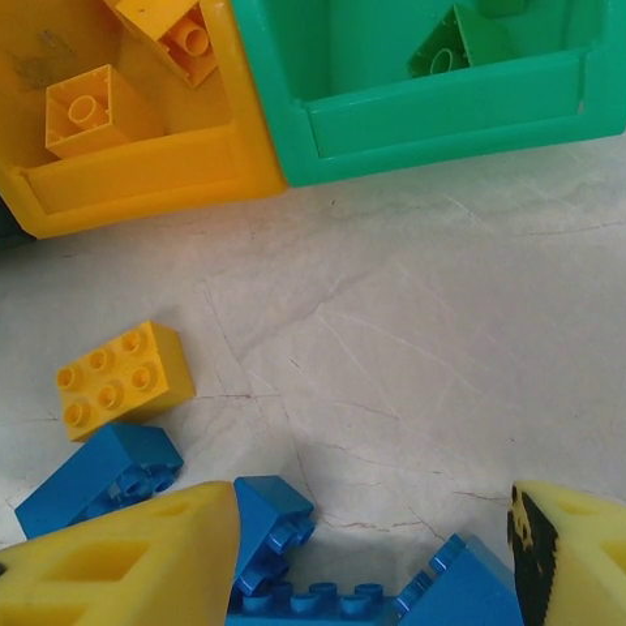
1. If the yellow brick @ <133, 378> must end up exactly halfway across the photo, which way does it travel, right or left?
right
2. Which side edge of the image, right or left, would the small blue brick @ <128, 462> reach if pushed sideways along the longest route out?
right
